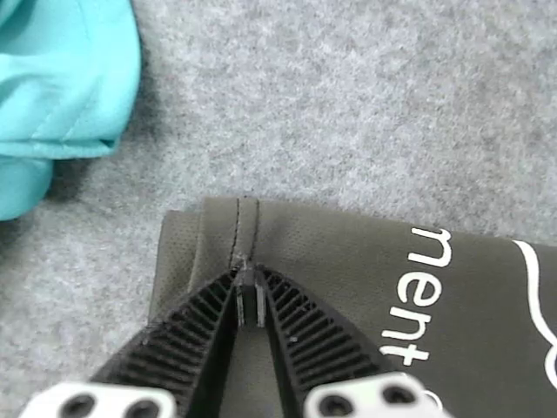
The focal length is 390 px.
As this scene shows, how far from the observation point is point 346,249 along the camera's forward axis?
124 mm

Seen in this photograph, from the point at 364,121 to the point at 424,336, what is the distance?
0.07 metres

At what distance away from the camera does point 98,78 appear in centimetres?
11.1

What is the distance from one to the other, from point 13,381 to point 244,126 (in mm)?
114

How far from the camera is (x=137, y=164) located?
5.16 inches

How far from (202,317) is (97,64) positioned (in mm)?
79

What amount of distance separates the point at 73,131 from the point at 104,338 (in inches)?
2.76

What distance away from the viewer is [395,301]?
0.414 feet

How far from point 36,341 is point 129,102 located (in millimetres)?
85

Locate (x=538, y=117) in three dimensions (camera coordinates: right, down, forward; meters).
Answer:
(0.094, -0.031, 0.139)

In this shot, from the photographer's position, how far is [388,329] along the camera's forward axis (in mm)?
127

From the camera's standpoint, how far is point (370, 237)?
4.90 inches

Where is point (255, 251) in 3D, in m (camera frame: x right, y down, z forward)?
(-0.004, 0.014, 0.123)

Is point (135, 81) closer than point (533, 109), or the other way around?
point (135, 81)

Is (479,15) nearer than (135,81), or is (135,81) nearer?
(135,81)

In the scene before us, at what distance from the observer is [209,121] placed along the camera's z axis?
0.13 meters

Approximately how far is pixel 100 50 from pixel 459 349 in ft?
0.48

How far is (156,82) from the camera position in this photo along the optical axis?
0.430 feet

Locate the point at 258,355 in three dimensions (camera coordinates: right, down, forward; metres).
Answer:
(-0.004, 0.048, 0.127)

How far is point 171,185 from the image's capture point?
0.433 feet
